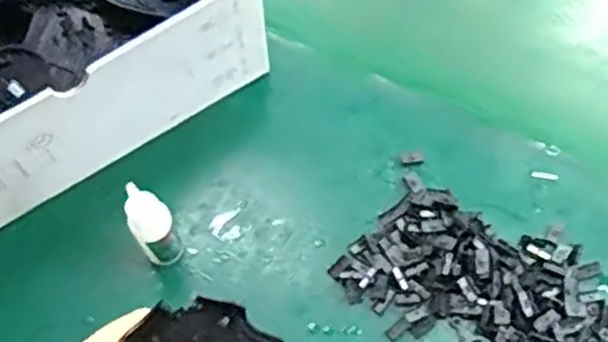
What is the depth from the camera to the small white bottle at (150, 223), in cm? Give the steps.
Opposite edges: (130, 181), (171, 264)
Actual size parallel to the image plane: about 5.0 cm
Size in the image = sqrt((171 - 130)^2 + (264 - 181)^2) = 93 px
Focal length: about 710 px
Depth = focal length * actual size / size in the image = 710 * 5.0 / 93 = 38.2 cm
